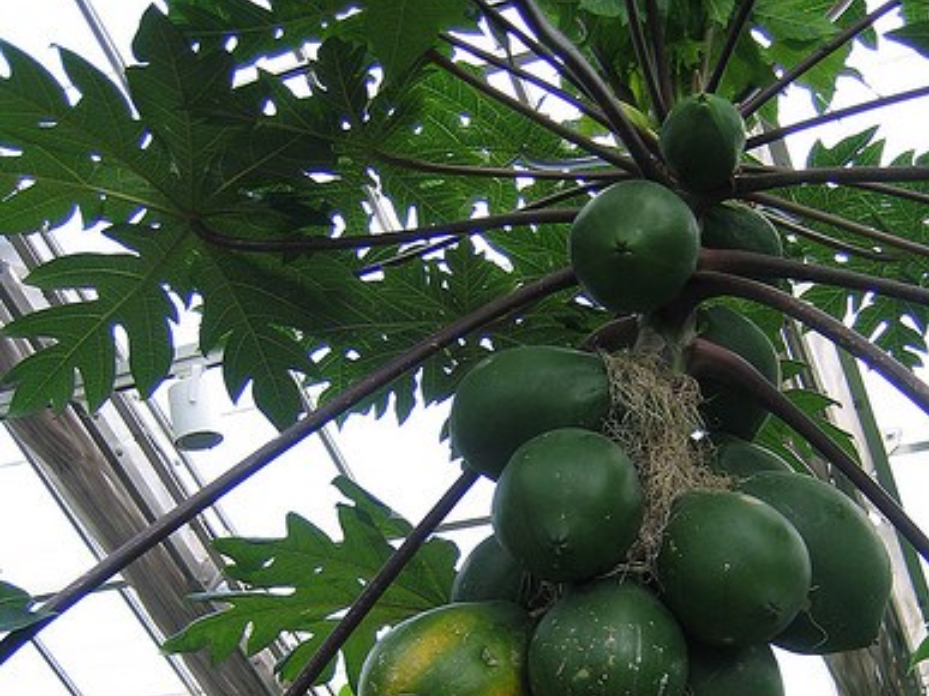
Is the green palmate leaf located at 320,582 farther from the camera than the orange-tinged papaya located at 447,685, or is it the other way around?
the green palmate leaf
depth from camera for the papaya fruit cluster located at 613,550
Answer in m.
about 2.06m
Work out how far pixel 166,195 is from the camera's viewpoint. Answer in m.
about 2.48m
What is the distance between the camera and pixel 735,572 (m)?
about 2.00m
